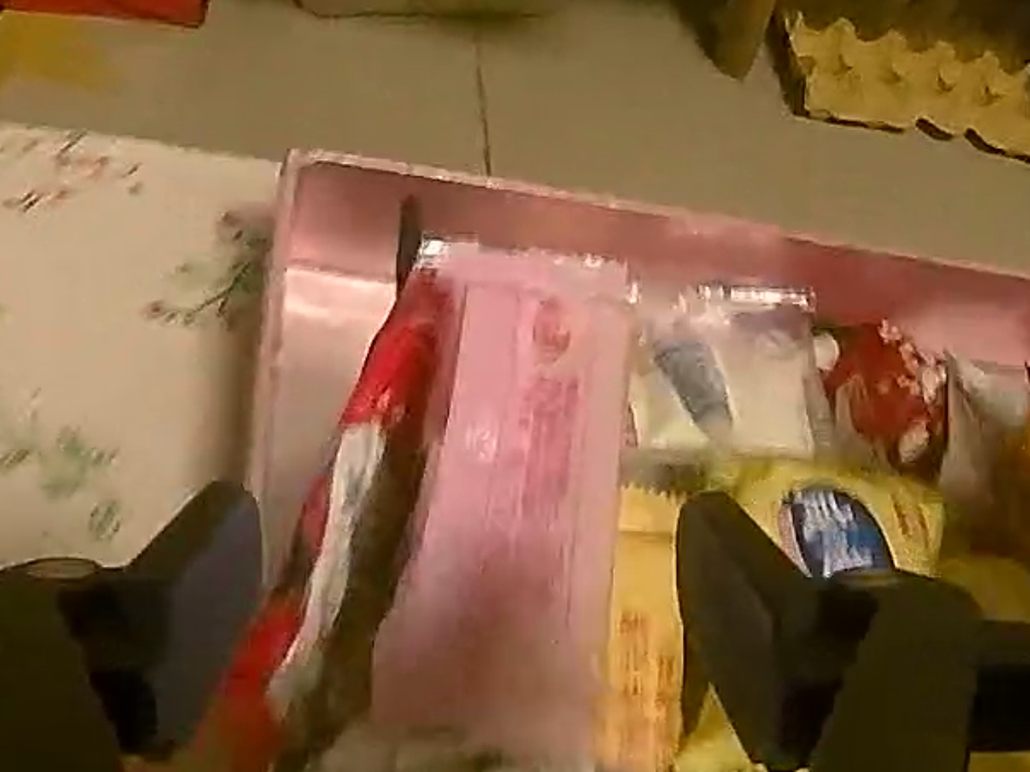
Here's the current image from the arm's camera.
**is the upright pink packet too wide for a gripper opening of 2 inches?**
No

**is the red-and-white wrapper down or up from the upright pink packet in the frame**
Up

